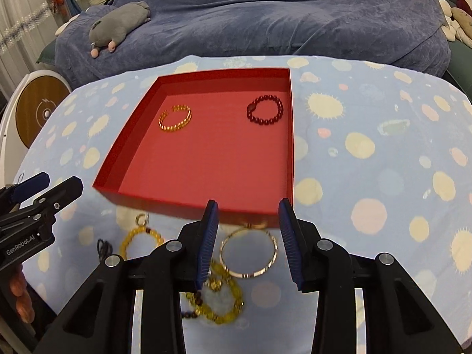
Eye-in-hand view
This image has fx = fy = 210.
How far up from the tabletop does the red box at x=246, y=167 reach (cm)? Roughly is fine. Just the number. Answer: 5
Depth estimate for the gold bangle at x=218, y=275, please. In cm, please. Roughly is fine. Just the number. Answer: 19
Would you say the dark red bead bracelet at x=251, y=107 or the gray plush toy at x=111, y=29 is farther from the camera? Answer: gray plush toy
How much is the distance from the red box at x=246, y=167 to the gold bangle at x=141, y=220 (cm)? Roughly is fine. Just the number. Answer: 15
